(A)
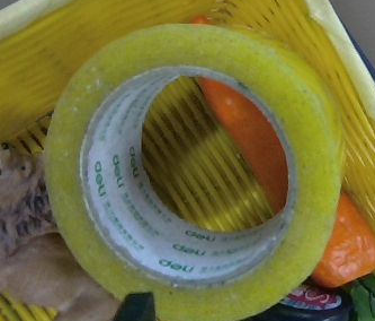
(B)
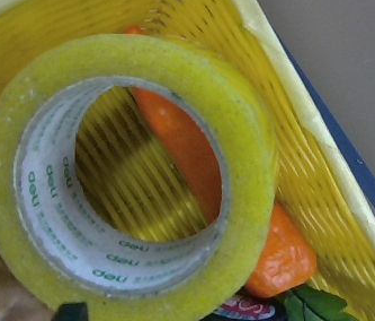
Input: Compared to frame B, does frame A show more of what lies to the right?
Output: no
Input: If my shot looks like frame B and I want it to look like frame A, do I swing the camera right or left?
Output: left
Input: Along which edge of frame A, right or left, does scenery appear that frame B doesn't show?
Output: left
